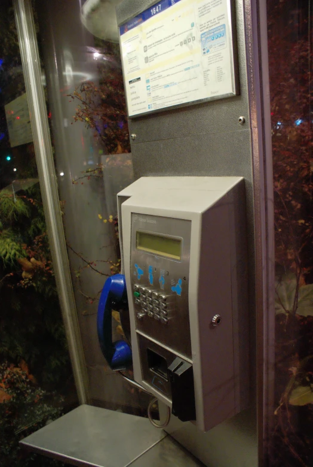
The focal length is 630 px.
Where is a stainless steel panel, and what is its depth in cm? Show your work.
Position in the image: (162, 282)
Endpoints: (155, 215), (172, 351)
Apparent span = √((172 - 155)² + (351 - 215)²) = 137 px
Real span ≈ 25.9 cm
Depth = focal length · real span / apparent span = 630 · 25.9 / 137 = 119.1 cm
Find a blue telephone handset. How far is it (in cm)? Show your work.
Position in the image: (104, 322)
Endpoints: (111, 278), (114, 369)
Apparent span = √((114 - 111)² + (369 - 278)²) = 91 px
Real span ≈ 20.1 cm
Depth = focal length · real span / apparent span = 630 · 20.1 / 91 = 139.2 cm
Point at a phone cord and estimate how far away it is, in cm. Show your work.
Position in the image: (150, 403)
Endpoints: (119, 370), (166, 425)
Apparent span = √((166 - 119)² + (425 - 370)²) = 72 px
Real span ≈ 16.5 cm
Depth = focal length · real span / apparent span = 630 · 16.5 / 72 = 144.4 cm
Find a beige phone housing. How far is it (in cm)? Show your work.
Position in the image: (187, 291)
Endpoints: (177, 176), (202, 430)
Apparent span = √((202 - 177)² + (430 - 176)²) = 255 px
Real span ≈ 47.8 cm
Depth = focal length · real span / apparent span = 630 · 47.8 / 255 = 118.1 cm
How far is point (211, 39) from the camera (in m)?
1.172
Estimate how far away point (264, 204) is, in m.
1.163
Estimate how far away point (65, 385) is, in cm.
193.0
